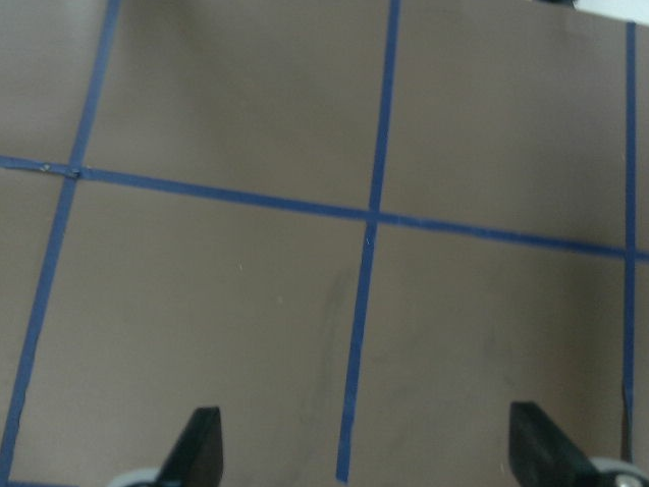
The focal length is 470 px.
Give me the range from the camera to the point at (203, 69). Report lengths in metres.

0.397 metres

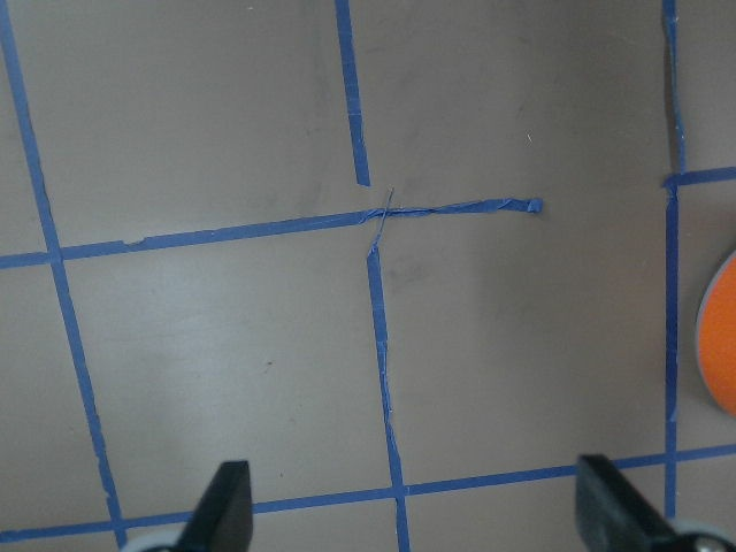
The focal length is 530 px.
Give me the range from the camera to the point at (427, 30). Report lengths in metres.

0.387 metres

